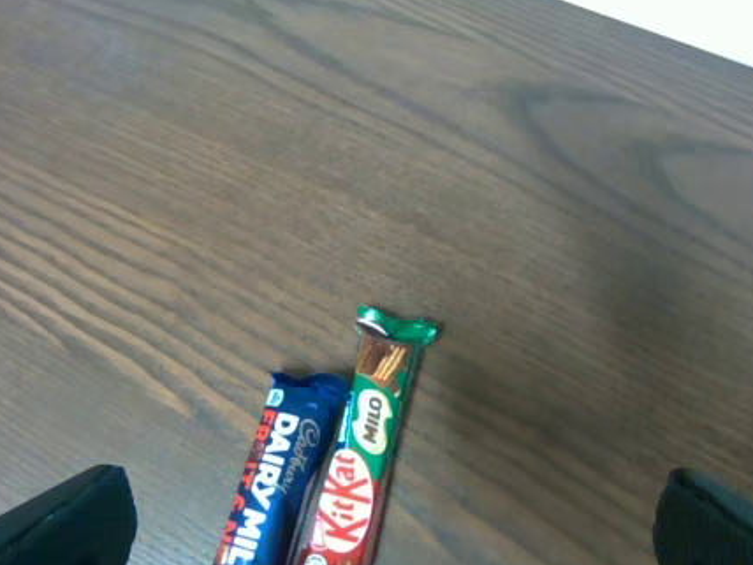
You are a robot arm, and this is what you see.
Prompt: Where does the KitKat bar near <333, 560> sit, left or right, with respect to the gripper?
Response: left

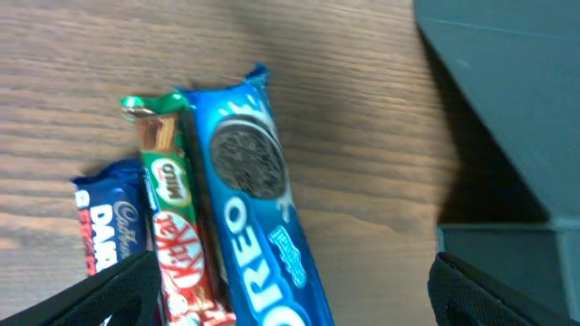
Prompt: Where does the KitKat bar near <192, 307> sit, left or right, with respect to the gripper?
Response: left

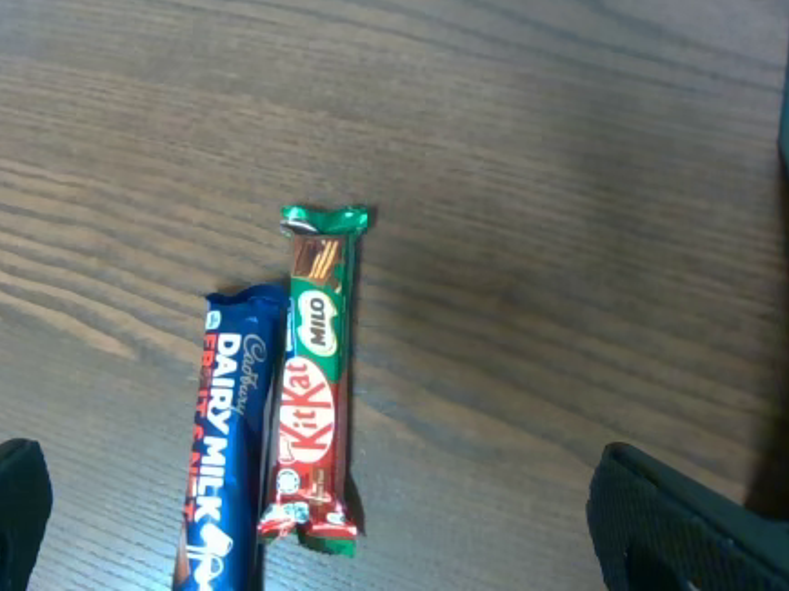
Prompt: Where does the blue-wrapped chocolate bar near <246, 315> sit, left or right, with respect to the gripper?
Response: left

